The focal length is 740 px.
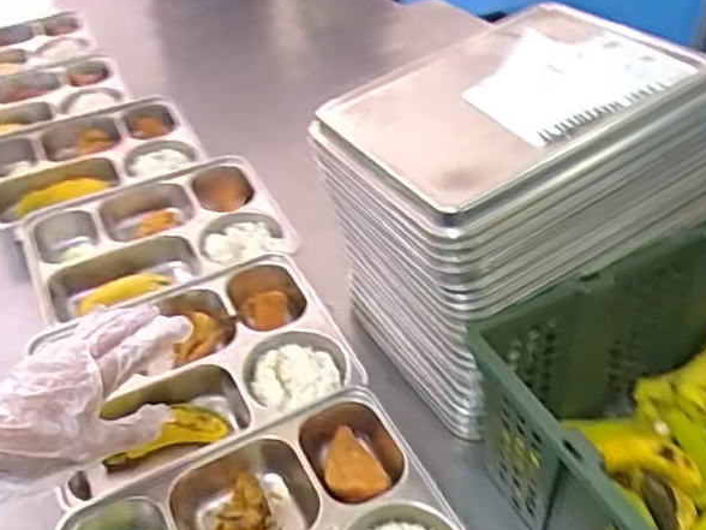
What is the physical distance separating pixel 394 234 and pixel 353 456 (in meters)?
0.200

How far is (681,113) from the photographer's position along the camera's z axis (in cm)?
56.8

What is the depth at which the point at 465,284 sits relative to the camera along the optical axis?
53.6cm

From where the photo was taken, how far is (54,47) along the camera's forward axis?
1.282m

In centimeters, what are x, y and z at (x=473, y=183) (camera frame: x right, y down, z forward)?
(8.6, -5.8, 52.6)

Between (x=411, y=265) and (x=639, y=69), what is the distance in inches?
9.92

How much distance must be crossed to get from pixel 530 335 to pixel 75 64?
38.95 inches

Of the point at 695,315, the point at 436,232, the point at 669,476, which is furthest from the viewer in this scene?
the point at 695,315

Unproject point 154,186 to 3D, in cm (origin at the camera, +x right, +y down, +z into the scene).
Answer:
(-25.5, -10.0, 94.6)

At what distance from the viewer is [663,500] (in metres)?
0.567

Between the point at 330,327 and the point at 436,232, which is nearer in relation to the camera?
the point at 436,232

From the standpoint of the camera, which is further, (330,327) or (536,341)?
(330,327)

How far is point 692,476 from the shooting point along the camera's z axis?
1.886ft

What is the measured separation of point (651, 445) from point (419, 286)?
0.223 m

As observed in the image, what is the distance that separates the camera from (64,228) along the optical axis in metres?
0.905

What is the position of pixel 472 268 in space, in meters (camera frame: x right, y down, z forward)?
(0.085, 0.003, 0.525)

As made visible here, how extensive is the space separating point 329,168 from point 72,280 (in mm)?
377

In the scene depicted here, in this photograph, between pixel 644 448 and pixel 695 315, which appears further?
pixel 695 315

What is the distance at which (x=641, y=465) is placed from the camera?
1.928 feet

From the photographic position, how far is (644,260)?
60.8 centimetres

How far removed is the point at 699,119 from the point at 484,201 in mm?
205

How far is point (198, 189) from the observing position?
0.948 meters

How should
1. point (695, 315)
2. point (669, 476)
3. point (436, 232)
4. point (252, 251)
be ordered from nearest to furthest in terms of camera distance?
point (436, 232)
point (669, 476)
point (695, 315)
point (252, 251)
